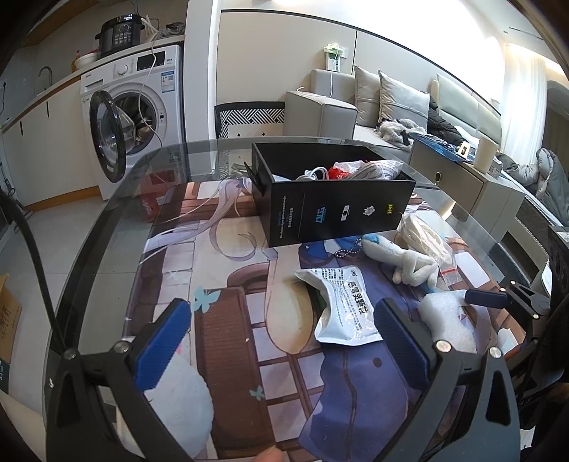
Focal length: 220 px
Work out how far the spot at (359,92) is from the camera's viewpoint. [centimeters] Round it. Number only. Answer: 124
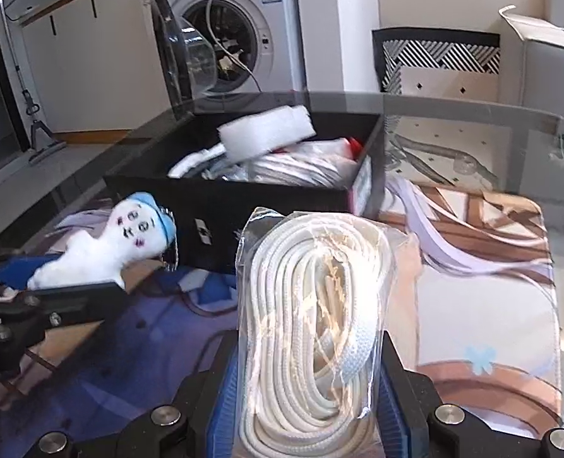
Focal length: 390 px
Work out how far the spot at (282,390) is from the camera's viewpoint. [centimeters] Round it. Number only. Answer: 10
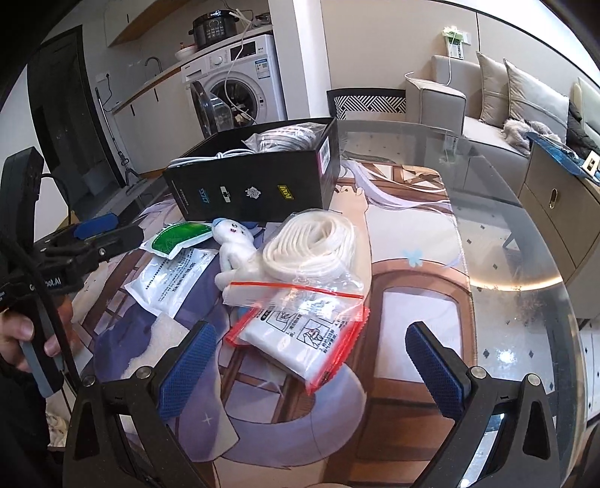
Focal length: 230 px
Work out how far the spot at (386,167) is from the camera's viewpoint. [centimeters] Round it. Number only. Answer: 29
